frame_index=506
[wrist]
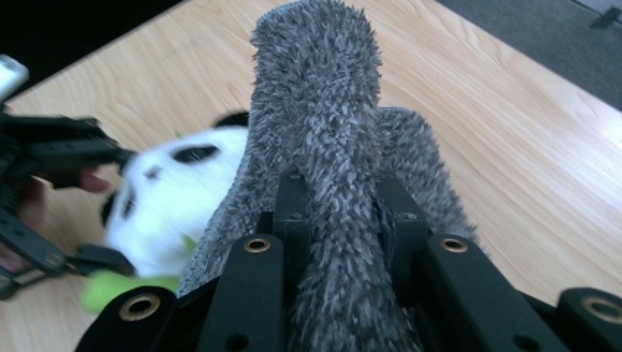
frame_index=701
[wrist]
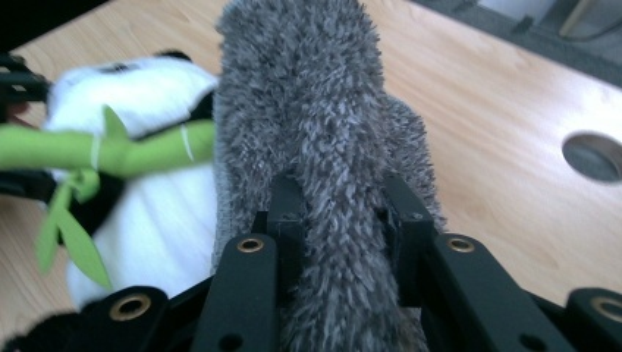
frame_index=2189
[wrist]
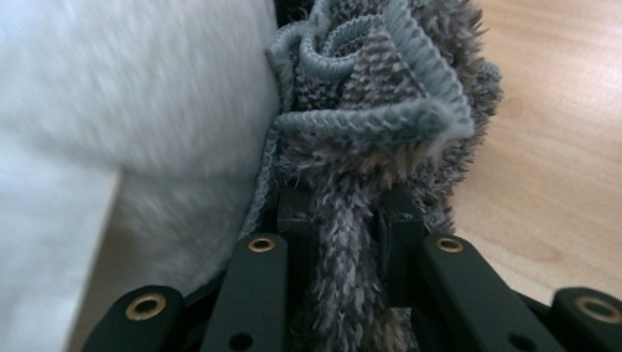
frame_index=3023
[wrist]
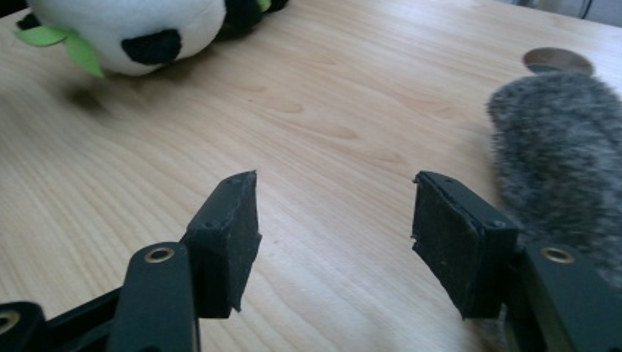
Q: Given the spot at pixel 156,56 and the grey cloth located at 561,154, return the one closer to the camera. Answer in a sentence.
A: In this photo, of the spot at pixel 156,56 and the grey cloth located at 561,154, the one closer to the camera is the grey cloth located at 561,154.
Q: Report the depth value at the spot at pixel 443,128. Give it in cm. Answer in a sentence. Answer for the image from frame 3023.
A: Seen from the camera, the spot at pixel 443,128 lies at a depth of 22.0 centimeters.
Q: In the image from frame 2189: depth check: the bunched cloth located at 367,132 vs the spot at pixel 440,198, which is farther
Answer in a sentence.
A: Of the bunched cloth located at 367,132 and the spot at pixel 440,198, the one sitting further away is the spot at pixel 440,198.
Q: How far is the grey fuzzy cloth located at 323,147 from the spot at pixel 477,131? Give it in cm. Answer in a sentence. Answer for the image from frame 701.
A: The actual distance between the grey fuzzy cloth located at 323,147 and the spot at pixel 477,131 is close to 23.5 centimeters.
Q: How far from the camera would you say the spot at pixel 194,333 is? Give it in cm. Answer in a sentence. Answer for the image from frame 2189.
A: The camera sees the spot at pixel 194,333 at a depth of 6.1 centimeters.
